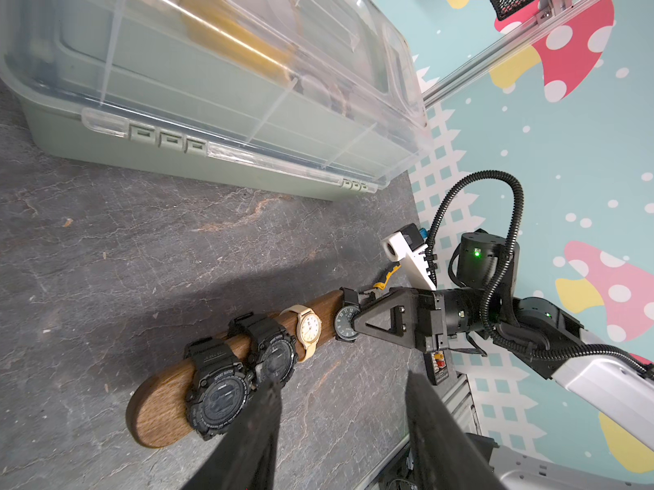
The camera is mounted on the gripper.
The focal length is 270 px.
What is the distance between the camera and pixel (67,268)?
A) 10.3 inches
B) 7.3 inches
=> A
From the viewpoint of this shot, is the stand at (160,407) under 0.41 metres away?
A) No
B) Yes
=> B
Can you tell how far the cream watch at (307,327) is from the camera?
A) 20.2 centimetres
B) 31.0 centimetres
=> B
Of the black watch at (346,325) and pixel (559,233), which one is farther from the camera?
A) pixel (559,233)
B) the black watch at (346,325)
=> A
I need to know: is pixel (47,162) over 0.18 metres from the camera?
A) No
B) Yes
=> B
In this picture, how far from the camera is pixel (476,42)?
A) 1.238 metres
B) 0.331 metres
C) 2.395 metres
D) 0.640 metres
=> D
